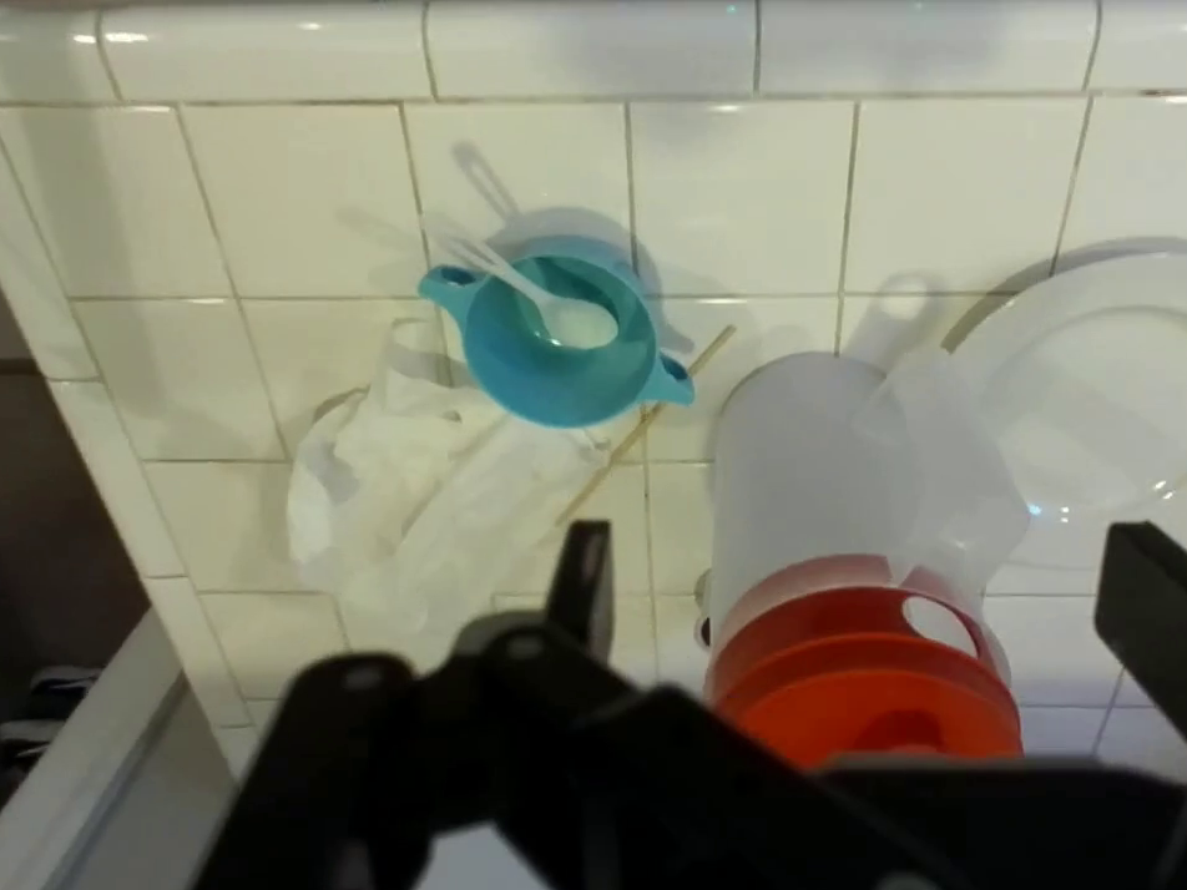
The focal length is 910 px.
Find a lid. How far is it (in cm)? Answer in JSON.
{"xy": [833, 683], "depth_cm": 32.7}
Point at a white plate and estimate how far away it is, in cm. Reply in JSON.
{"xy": [1138, 365], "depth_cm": 51.7}
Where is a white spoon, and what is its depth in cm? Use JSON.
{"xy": [579, 322], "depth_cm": 49.7}
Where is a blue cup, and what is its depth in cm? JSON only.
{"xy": [556, 384], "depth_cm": 49.9}
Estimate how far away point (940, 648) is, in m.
0.333
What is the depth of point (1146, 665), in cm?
14.5
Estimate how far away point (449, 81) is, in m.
0.446
